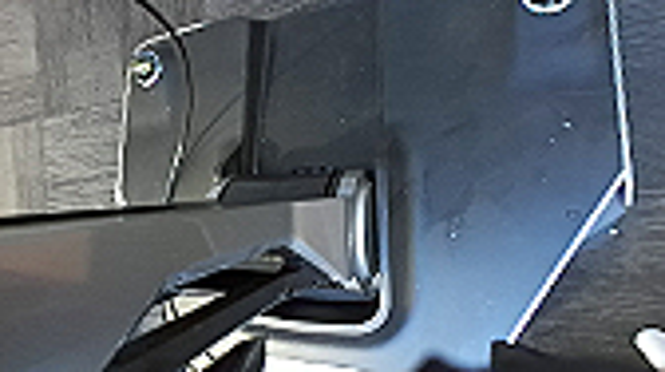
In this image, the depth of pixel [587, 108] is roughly 33.8 centimeters.
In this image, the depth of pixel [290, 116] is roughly 48.2 centimeters.
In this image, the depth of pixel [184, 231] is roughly 14.6 centimeters.
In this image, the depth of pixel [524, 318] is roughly 33.8 centimeters.
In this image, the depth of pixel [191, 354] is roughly 15.9 centimeters.
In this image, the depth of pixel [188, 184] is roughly 49.6 centimeters.
